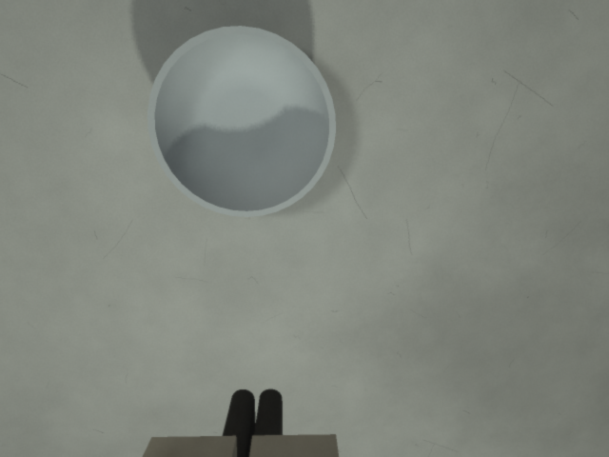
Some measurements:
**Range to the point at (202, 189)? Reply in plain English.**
The point at (202, 189) sits 19.0 centimeters from the camera.

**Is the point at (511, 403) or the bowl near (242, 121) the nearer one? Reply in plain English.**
Of the point at (511, 403) and the bowl near (242, 121), nearest the camera position is the bowl near (242, 121).

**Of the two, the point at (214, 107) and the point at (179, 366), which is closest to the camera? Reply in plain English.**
Of the point at (214, 107) and the point at (179, 366), the one in front from the camera's view is the point at (214, 107).

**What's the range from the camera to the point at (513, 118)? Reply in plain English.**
The distance from the camera to the point at (513, 118) comes out to 21.4 centimeters.

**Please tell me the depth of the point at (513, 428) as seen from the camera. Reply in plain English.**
The point at (513, 428) lies at roughly 31.3 centimeters from the camera.

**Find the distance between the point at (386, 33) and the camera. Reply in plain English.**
The camera sees the point at (386, 33) at a depth of 19.2 centimeters.

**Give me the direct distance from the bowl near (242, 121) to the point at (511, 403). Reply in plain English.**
The bowl near (242, 121) and the point at (511, 403) are 28.8 centimeters apart.

